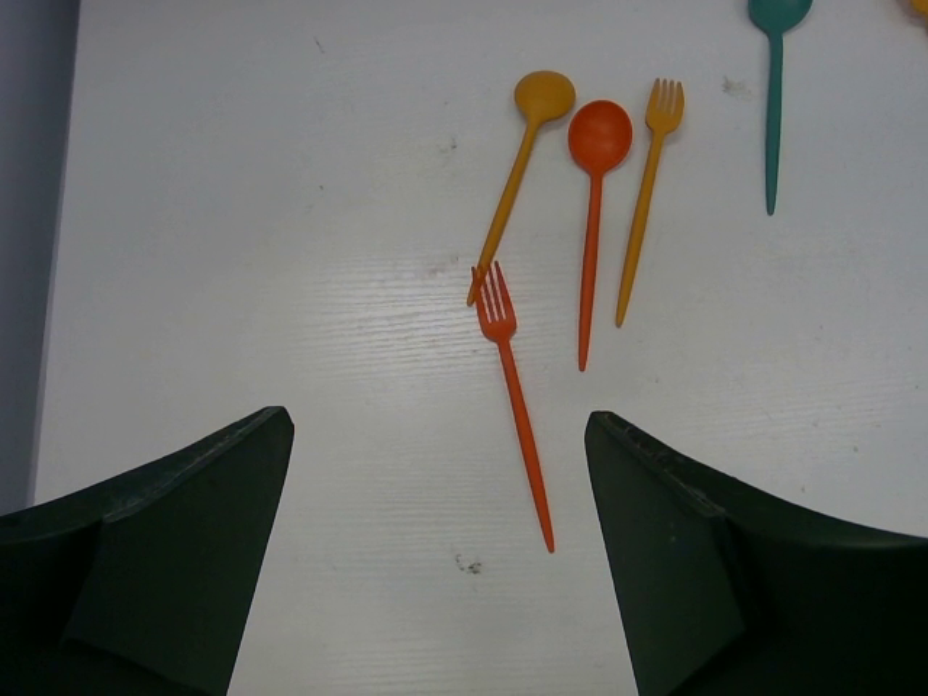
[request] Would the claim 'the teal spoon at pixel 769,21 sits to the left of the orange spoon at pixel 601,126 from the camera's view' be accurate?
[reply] no
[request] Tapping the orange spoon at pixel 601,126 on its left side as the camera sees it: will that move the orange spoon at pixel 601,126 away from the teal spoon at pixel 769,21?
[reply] no
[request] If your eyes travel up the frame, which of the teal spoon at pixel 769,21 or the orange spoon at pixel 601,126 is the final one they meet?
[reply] the teal spoon
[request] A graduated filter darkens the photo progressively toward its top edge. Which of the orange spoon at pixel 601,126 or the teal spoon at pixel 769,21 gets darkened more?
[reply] the teal spoon
